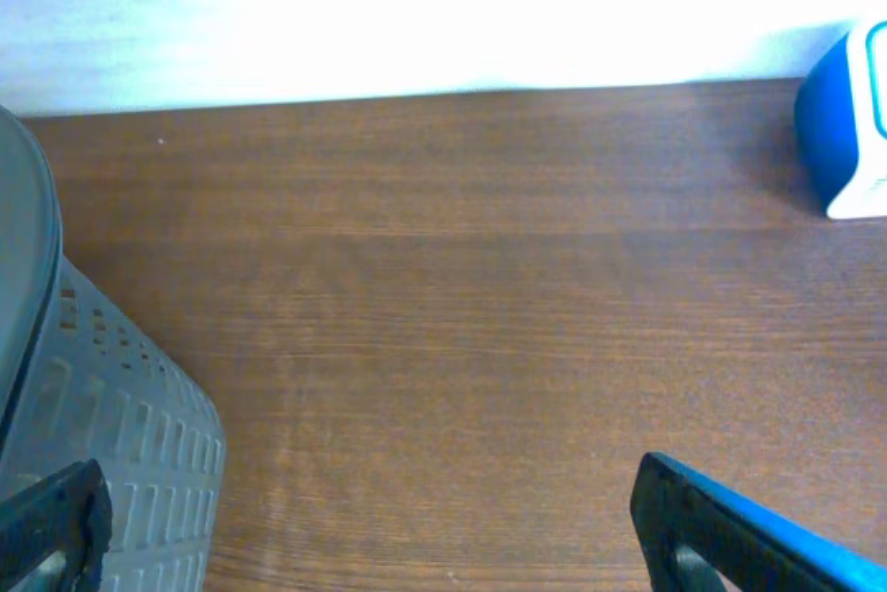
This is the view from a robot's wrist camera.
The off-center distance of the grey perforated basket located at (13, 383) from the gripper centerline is 9.5 cm to the left.
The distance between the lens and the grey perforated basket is 14.1 cm.
